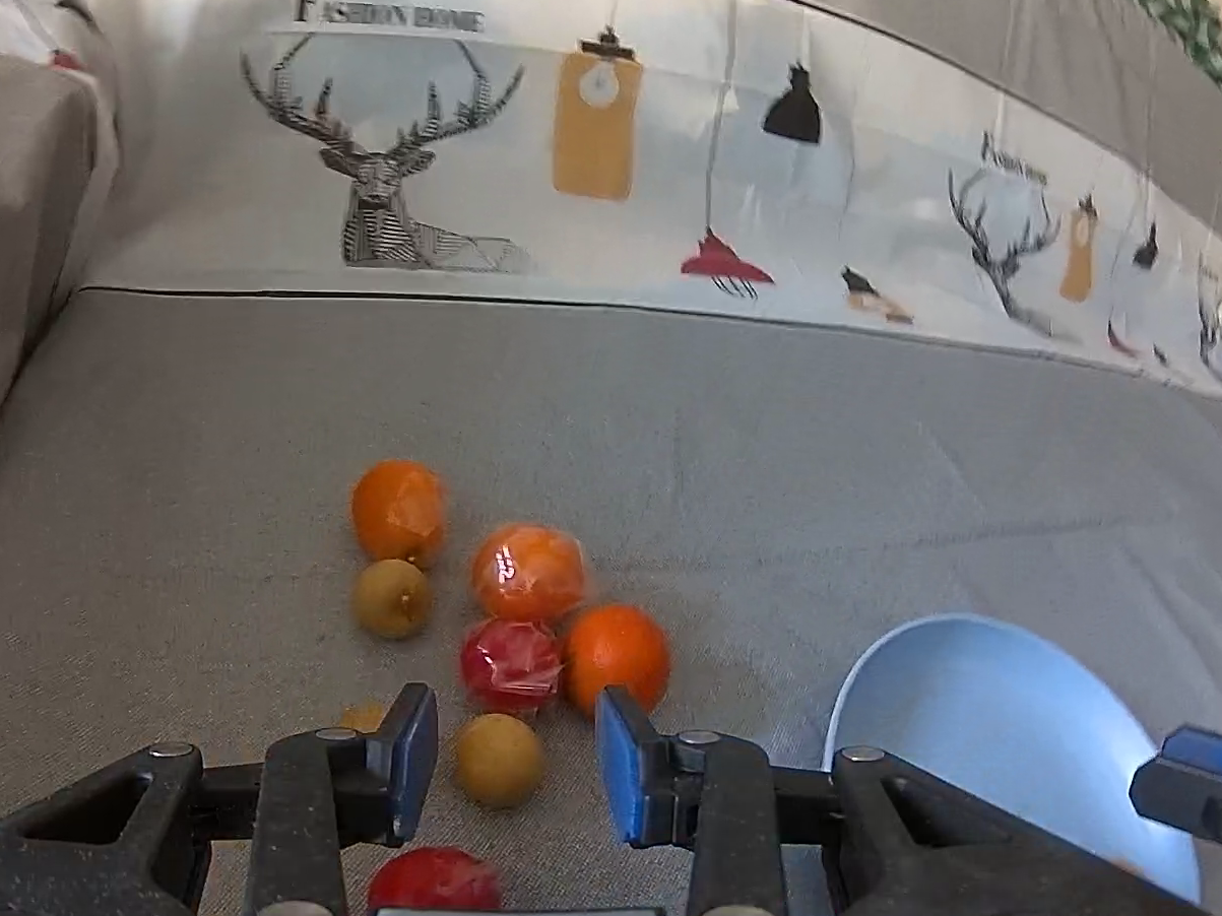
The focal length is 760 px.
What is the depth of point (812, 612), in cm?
30.3
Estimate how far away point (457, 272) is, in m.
0.447
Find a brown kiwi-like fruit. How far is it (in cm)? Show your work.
Pixel: (392, 596)
Edges: (352, 599), (432, 599)
Span in the image = 432 − 352 = 80 px
Real span ≈ 2.6 cm
Depth = focal length × real span / span in the image = 760 × 2.6 / 80 = 24.7 cm
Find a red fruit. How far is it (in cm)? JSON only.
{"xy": [432, 875], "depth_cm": 17.1}
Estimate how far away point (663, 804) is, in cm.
9.8
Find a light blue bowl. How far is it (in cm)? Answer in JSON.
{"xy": [979, 702], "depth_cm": 27.0}
